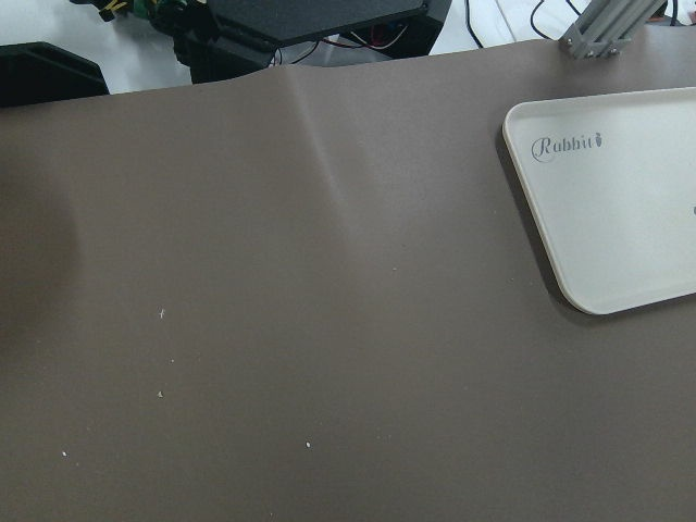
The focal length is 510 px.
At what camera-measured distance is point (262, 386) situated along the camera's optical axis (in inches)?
15.13

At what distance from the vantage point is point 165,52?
59.1cm

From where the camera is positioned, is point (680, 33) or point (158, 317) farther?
point (680, 33)

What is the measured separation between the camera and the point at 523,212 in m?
0.48

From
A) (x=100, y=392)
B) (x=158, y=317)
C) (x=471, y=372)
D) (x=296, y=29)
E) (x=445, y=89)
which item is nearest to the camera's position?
(x=100, y=392)

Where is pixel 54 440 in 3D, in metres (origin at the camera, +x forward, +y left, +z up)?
(0.346, 0.202, -0.122)

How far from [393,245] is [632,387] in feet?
0.80

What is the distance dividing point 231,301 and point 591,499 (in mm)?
328

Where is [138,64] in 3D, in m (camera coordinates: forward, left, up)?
(0.579, 0.240, 0.229)

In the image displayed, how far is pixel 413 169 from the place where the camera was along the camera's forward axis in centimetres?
47.4

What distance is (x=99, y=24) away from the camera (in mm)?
586

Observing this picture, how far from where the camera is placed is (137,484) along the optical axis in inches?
13.67

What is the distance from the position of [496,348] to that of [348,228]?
16.3cm

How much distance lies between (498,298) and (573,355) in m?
0.08

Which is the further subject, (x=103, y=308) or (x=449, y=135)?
(x=449, y=135)

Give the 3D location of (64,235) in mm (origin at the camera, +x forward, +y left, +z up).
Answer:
(394, 221, 22)

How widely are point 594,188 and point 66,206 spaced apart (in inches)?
18.92

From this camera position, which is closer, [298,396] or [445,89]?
[298,396]

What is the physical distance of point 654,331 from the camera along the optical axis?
46.6cm

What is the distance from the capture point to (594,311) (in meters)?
0.45

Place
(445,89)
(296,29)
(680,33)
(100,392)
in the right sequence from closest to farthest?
(100,392) → (296,29) → (445,89) → (680,33)

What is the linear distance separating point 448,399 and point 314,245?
0.551 feet

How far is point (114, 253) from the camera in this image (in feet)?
1.30
